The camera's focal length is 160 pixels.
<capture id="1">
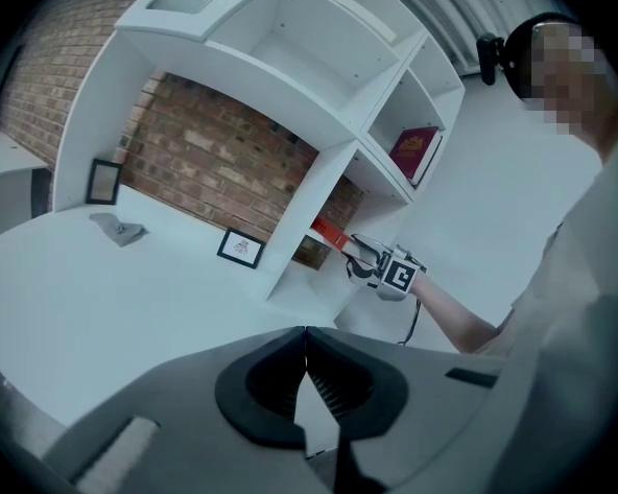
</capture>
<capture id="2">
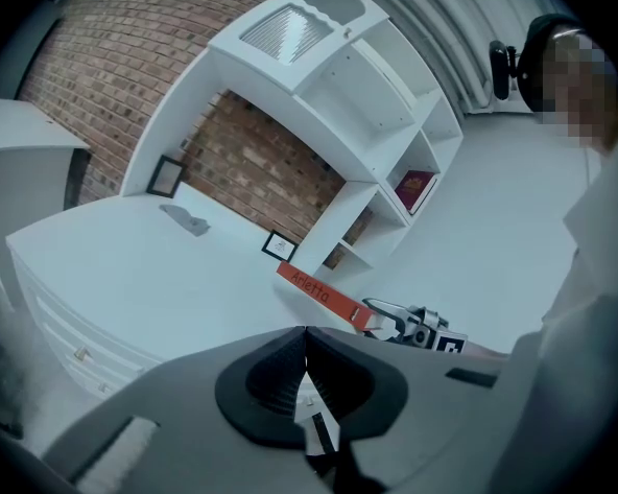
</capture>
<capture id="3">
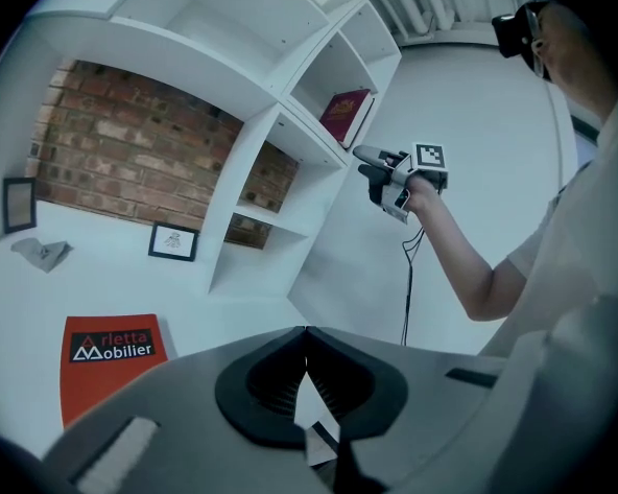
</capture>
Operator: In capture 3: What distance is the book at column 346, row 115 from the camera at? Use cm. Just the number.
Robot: 40.0
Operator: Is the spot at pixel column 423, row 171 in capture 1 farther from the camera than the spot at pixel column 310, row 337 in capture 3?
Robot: yes
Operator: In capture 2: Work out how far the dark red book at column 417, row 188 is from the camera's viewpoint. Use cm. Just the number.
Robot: 61.8
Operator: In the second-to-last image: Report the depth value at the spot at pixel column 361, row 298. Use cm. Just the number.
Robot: 108.2
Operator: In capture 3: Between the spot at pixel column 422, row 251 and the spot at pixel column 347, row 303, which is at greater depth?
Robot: spot at pixel column 347, row 303
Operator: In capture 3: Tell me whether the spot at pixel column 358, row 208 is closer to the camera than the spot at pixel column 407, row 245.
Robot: no
